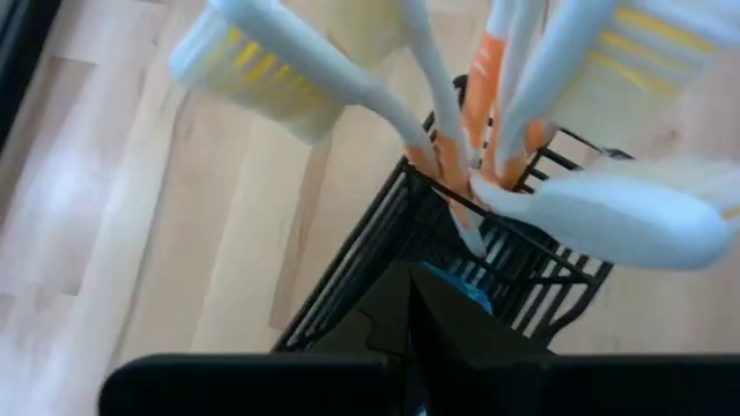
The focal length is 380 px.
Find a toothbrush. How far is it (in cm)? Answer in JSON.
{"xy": [273, 67], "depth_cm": 5.3}
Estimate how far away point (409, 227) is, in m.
0.214
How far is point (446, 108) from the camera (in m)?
0.092
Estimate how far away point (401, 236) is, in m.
0.213
